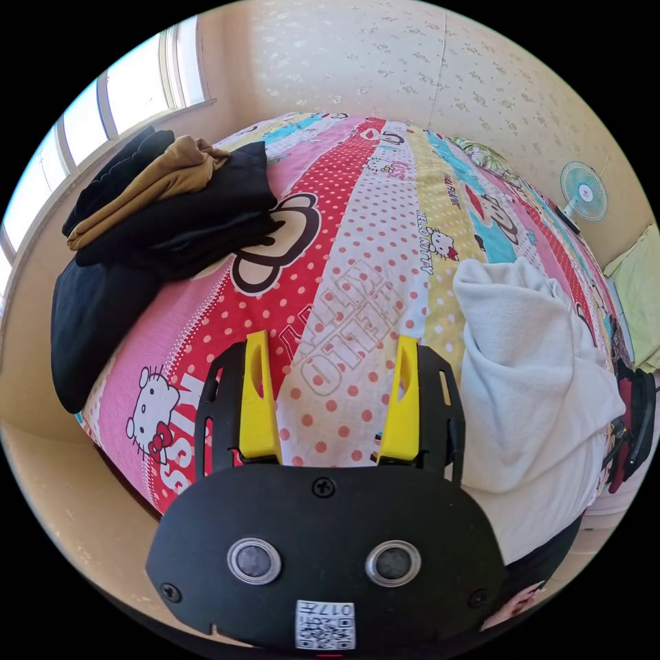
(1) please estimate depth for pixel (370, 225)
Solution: 21 centimetres
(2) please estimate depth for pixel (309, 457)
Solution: 11 centimetres
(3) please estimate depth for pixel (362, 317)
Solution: 16 centimetres
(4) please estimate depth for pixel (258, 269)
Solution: 18 centimetres
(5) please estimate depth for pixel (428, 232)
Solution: 21 centimetres
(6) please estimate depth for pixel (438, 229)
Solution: 22 centimetres
